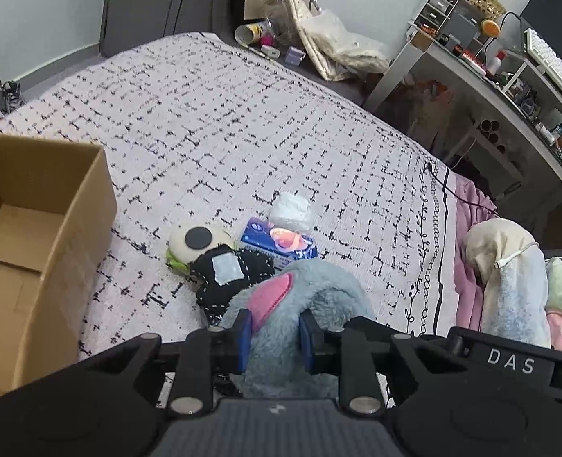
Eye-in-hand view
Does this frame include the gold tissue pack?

no

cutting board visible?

no

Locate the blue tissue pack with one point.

(280, 245)

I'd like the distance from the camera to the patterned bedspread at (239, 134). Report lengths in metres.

0.409

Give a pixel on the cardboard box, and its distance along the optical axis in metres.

(87, 216), 0.189 metres

